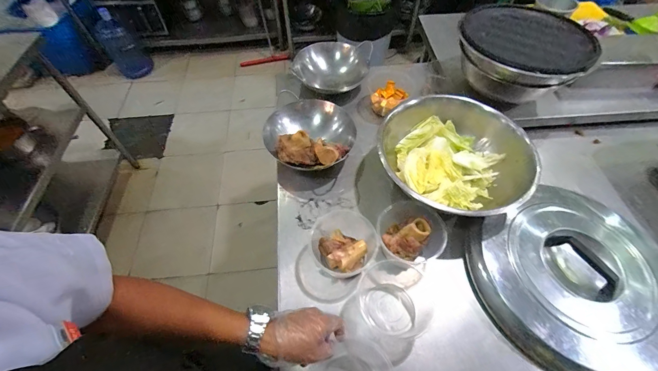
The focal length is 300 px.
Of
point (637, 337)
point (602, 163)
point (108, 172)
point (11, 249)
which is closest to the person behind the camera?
point (11, 249)

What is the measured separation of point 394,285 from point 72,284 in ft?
1.821

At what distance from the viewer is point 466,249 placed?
2.228 ft

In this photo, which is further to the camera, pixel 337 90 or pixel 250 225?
pixel 250 225

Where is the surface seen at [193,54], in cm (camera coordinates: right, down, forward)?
(-112.4, -108.4, 247.4)

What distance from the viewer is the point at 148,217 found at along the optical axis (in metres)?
1.686

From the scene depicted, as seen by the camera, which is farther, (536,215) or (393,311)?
(536,215)

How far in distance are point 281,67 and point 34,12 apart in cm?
162.5

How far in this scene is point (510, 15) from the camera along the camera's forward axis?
0.870m

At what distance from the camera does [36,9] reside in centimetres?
194.1

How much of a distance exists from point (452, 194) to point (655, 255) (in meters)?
0.459

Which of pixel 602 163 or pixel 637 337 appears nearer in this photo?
pixel 637 337

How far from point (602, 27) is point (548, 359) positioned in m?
1.130

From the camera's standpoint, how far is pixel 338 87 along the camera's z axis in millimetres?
1018

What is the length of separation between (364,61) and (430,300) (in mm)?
760

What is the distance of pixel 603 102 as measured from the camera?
0.945m

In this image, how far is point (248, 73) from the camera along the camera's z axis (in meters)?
2.431

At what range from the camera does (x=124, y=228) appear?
164.0 centimetres

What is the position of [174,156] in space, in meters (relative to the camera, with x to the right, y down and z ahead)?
(-1.023, -0.190, 1.977)

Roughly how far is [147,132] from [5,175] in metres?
0.870

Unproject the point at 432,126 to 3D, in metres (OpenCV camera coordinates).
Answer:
(0.290, -0.165, 0.835)

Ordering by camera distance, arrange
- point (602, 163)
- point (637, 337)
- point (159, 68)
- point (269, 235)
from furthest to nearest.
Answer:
point (159, 68), point (269, 235), point (602, 163), point (637, 337)

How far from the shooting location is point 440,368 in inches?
22.29
